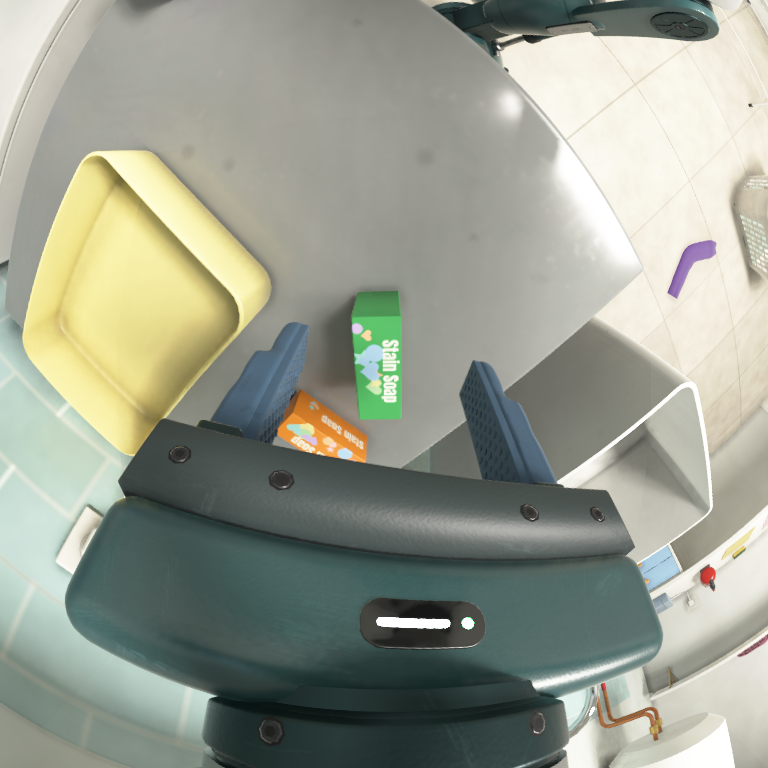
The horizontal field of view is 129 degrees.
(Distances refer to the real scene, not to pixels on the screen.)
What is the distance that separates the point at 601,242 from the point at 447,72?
19.5 cm

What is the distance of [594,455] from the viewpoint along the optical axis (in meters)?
0.38

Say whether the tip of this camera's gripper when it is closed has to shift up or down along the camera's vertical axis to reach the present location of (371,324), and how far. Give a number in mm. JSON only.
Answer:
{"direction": "up", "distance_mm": 31}

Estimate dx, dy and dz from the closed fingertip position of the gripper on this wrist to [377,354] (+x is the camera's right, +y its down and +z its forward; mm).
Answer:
(-7, -11, 92)

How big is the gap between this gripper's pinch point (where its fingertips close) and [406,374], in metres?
0.17

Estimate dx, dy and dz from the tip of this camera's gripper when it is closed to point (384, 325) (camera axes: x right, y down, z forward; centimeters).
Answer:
(-0.2, -3.0, 8.0)

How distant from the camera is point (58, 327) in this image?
0.910 ft

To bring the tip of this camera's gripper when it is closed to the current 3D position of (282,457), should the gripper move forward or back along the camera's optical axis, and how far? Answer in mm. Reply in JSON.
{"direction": "back", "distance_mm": 90}

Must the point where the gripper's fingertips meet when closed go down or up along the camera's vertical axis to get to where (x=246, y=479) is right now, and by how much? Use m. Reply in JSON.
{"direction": "down", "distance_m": 0.027}

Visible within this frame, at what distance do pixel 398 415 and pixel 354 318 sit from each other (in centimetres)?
8.9

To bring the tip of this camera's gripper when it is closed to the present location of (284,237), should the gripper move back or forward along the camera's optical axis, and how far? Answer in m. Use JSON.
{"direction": "forward", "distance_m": 0.101}

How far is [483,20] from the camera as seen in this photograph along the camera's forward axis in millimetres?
307

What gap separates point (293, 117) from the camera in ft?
0.65

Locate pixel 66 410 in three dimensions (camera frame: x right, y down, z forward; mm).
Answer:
(-431, 36, 318)

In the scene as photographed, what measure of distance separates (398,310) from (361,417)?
93mm

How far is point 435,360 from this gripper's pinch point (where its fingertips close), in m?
0.17

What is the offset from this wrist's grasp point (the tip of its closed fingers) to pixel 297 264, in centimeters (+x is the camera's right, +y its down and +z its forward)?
(-7.4, -8.9, 11.4)

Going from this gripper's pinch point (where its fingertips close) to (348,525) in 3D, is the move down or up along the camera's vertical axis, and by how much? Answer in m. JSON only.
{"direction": "down", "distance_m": 0.034}

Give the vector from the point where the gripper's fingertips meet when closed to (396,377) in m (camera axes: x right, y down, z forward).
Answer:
(0.007, 0.005, 0.103)

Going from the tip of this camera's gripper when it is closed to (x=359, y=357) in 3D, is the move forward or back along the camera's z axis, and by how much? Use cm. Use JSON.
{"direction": "forward", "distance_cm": 9.4}
